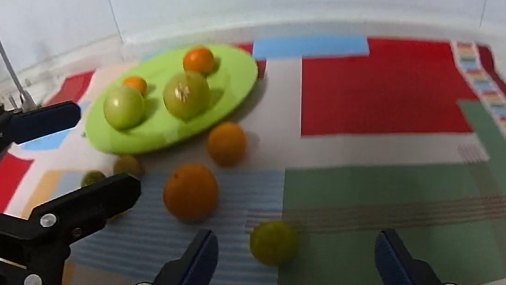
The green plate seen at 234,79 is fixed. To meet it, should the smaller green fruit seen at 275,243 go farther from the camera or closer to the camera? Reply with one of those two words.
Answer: farther
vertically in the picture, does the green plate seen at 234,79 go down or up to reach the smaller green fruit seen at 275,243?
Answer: down
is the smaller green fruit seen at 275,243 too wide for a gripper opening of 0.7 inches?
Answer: yes
